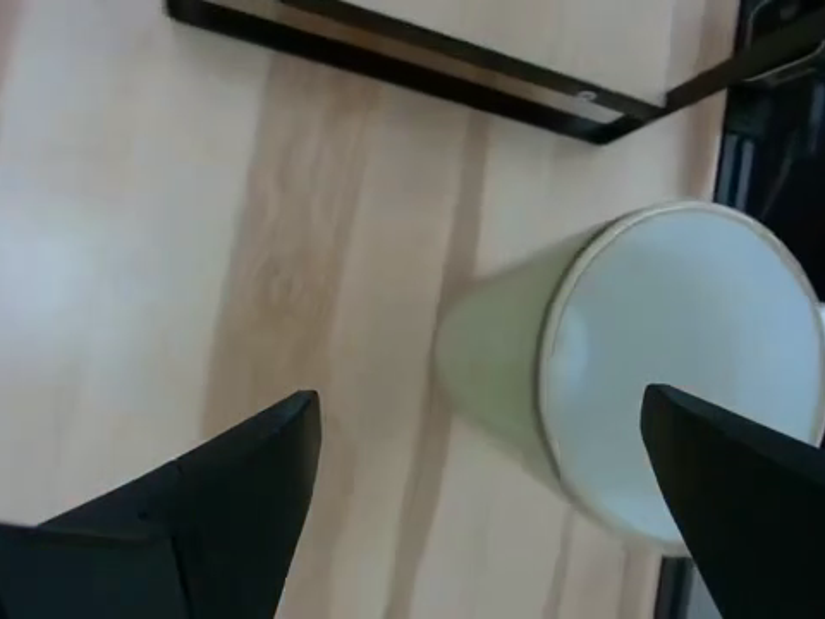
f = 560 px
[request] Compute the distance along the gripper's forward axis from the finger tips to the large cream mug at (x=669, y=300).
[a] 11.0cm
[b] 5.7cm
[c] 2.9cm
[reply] [b]
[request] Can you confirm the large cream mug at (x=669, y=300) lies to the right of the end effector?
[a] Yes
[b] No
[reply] [a]
